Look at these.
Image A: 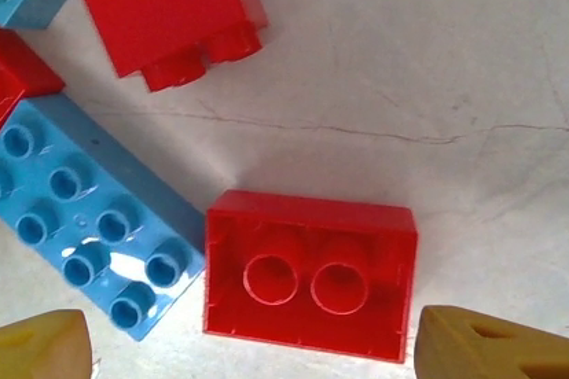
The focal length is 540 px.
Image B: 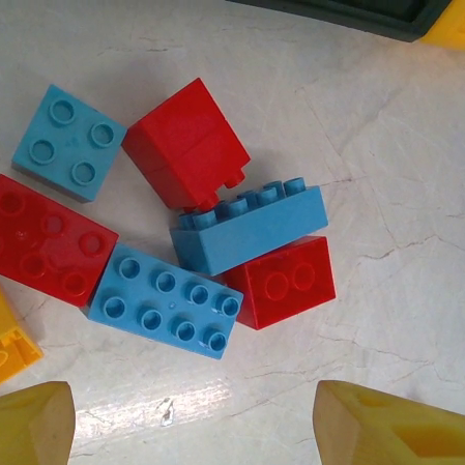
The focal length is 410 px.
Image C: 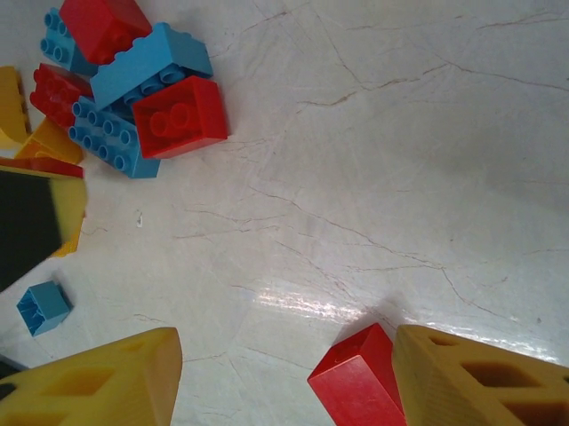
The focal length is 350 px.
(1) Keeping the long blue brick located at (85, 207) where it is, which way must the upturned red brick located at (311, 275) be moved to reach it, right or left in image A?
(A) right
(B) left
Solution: B
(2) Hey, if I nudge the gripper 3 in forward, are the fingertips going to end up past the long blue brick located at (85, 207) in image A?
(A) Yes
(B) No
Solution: A
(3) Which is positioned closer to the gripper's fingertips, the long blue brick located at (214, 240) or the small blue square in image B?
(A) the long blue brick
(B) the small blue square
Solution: A
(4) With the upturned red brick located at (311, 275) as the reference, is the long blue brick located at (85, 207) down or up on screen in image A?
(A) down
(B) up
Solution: B
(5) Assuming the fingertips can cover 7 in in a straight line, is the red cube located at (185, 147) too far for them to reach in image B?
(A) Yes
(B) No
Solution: B
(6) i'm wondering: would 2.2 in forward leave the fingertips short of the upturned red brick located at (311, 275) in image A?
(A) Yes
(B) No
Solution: B
